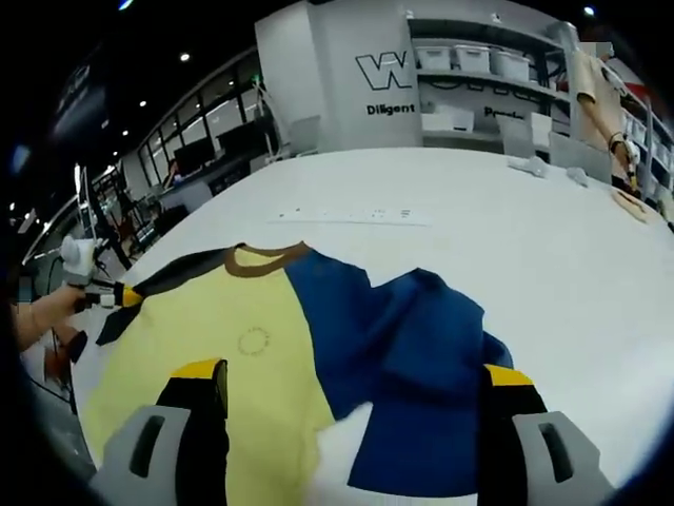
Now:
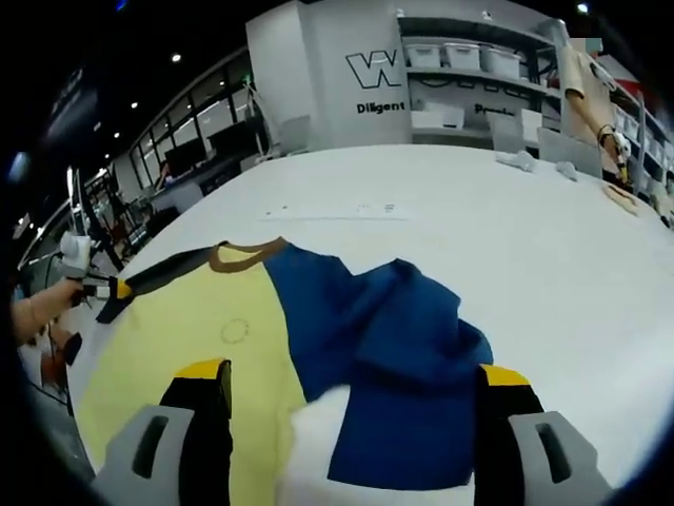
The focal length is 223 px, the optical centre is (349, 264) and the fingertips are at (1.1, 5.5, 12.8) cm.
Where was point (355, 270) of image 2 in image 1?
[375, 280]
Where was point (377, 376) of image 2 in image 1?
[403, 391]
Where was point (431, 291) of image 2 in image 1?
[455, 302]
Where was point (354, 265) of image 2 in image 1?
[374, 272]
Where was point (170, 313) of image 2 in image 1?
[184, 317]
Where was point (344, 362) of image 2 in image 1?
[370, 376]
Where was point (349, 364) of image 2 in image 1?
[374, 377]
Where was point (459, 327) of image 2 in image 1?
[484, 339]
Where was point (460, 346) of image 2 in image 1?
[484, 358]
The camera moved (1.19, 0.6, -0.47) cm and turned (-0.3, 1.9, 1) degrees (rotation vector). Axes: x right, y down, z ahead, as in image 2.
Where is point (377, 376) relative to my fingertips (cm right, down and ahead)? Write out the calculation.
Match in image 1: (403, 391)
Lens distortion: too large to triangulate
Estimated depth ≈ 13.7 cm
Right of the camera ≈ 1.9 cm
Down from the camera ≈ 7.6 cm
From the fingertips = (right, down, depth) - fingertips = (1.9, 7.6, 13.7) - (1.1, 5.5, 12.8) = (0.8, 2.1, 0.9) cm
Is that point where the fingertips would close? no
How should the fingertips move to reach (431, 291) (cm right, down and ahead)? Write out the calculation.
Match in image 1: (455, 302)
Lens distortion: too large to triangulate
Estimated depth ≈ 17.0 cm
Right of the camera ≈ 6.6 cm
Down from the camera ≈ 2.2 cm
From the fingertips = (right, down, depth) - fingertips = (6.6, 2.2, 17.0) - (1.1, 5.5, 12.8) = (5.5, -3.3, 4.2) cm
Is that point where the fingertips would close? no
